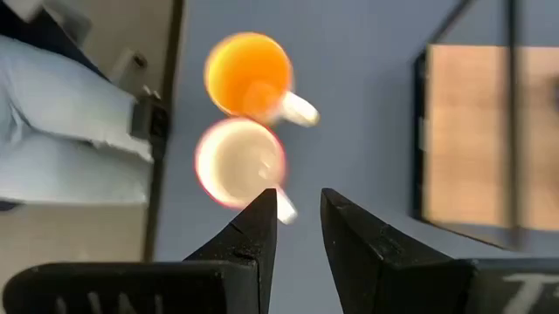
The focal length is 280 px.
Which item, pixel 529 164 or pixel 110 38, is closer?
pixel 529 164

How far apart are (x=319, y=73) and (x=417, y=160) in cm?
16.5

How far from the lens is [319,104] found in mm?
370

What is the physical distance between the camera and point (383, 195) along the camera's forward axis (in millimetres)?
350

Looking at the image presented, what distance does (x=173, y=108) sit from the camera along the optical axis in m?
0.388

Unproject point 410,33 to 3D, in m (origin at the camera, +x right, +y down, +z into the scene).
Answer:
(0.172, -0.159, 0.366)

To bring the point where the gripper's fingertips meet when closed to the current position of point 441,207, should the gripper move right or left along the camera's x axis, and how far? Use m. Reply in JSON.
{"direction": "right", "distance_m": 0.163}

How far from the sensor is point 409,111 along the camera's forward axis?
35.6 cm

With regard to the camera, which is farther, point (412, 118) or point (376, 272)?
point (412, 118)

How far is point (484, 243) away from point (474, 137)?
0.131 m

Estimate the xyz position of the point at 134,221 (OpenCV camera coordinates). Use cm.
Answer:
(-43.8, 20.0, 86.2)

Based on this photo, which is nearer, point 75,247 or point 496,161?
point 496,161

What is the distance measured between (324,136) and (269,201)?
283mm

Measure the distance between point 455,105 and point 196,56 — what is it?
331 mm

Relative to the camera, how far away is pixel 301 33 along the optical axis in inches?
15.03

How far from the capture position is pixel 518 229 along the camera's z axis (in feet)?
0.548

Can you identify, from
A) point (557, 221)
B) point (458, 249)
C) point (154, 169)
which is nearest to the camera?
point (557, 221)

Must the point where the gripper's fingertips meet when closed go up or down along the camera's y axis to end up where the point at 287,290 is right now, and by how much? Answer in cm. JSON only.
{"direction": "down", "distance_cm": 15.0}

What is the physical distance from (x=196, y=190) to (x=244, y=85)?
15.2 centimetres

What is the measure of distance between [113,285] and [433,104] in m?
0.344

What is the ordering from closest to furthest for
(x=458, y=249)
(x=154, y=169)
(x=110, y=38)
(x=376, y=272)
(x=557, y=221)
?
(x=376, y=272) → (x=557, y=221) → (x=458, y=249) → (x=154, y=169) → (x=110, y=38)

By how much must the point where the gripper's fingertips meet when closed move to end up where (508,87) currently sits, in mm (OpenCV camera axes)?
(134, -61, 67)

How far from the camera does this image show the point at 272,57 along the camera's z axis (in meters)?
0.296

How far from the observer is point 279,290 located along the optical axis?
35.4cm

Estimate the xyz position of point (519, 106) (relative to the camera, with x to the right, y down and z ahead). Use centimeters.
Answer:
(14.8, -3.0, 17.2)

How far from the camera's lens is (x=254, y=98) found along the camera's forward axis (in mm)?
364

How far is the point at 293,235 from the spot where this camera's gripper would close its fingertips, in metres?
0.262
